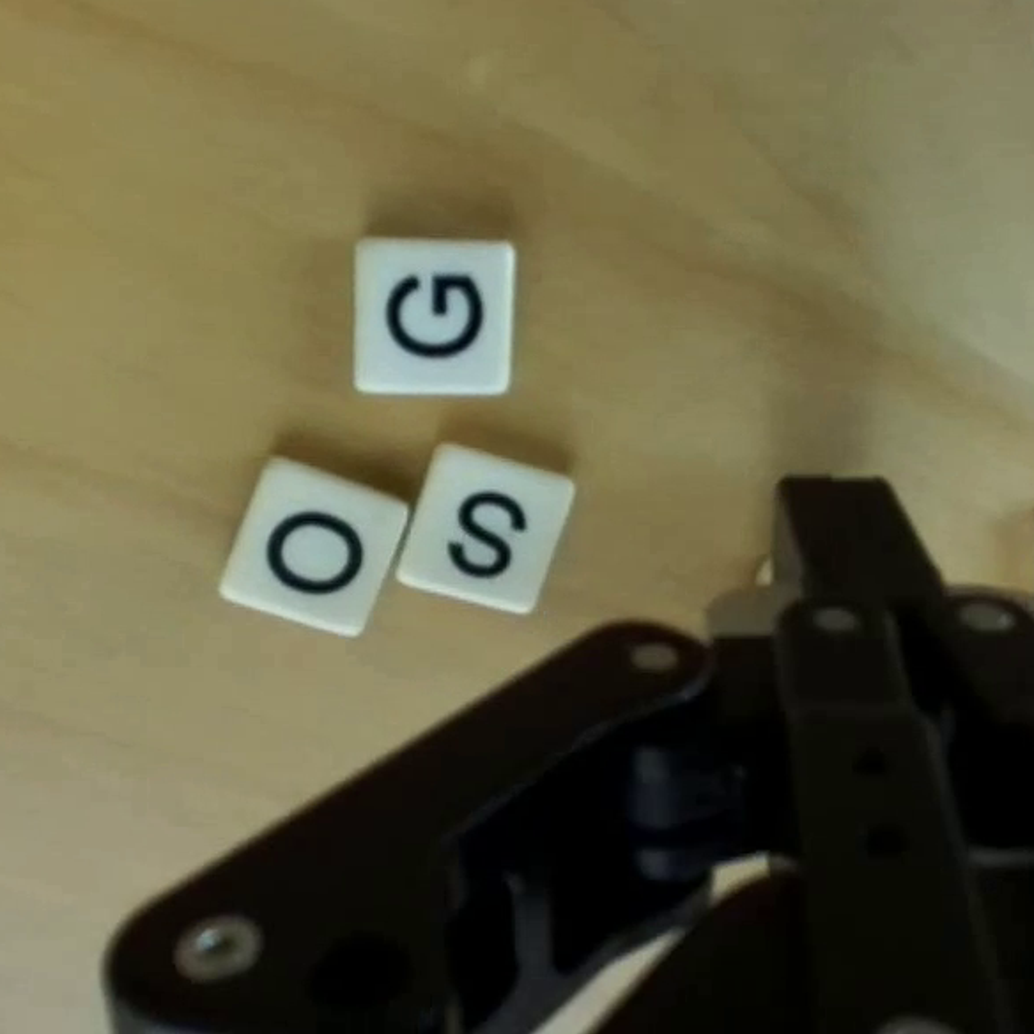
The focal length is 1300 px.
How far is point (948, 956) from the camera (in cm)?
7.5
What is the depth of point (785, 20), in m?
0.158
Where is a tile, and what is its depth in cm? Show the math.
Location: (305, 572)
Edge pixels: (243, 523), (384, 575)
Apparent size = √((384 - 243)² + (575 - 523)²) = 150 px
Actual size ≈ 1.8 cm
Depth = focal length · actual size / apparent size = 1300 · 1.8 / 150 = 15.6 cm
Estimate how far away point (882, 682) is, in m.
0.116
